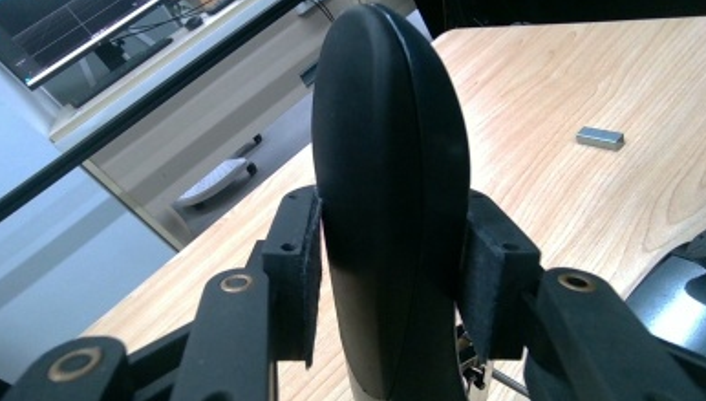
### How far does the point at (547, 301) sit from the point at (6, 204) in centimeters? Round it. Just the number.
122

### depth from camera for the point at (547, 301)
Measure in centimeters. Round it. Just the number.
7

### Distance, the point at (511, 134) to the point at (154, 237) in centimeters? Round it. Just the number.
136

### ok so the point at (599, 244) and the point at (154, 237), which one is further away from the camera in this shot
point at (154, 237)

### Please determine how far apart the point at (388, 2) and the point at (599, 244) are. Measure in centimeters. Round it. Just the number.
160

### How far back from the lens is the point at (70, 112) in centimeters? Round it. Just the number.
137

